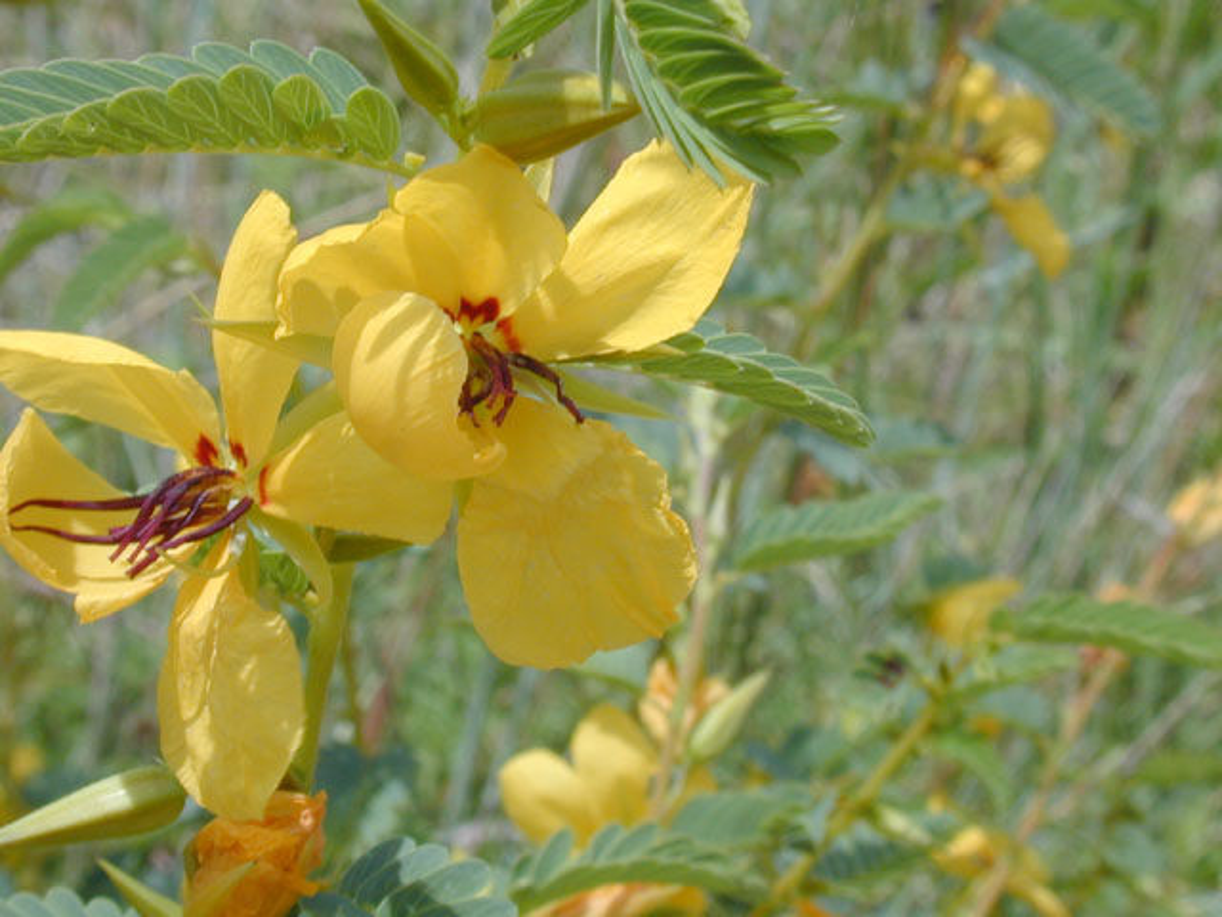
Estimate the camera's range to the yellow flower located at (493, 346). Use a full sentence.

Looking through the camera, the yellow flower located at (493, 346) is about 5.2 in away.

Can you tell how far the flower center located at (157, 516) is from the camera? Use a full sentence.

The flower center located at (157, 516) has a depth from the camera of 5.2 in.

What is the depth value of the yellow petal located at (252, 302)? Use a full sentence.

The depth of the yellow petal located at (252, 302) is 5.2 in.

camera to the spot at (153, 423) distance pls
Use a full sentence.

The photo places the spot at (153, 423) at a depth of 5.5 in.

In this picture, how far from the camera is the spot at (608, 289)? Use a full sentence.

From where the picture was taken, the spot at (608, 289) is about 5.1 in away.

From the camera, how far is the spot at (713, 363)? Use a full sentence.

The camera sees the spot at (713, 363) at a depth of 5.1 in.

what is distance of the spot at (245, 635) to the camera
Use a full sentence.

Relative to the camera, the spot at (245, 635) sits at a depth of 5.1 in.

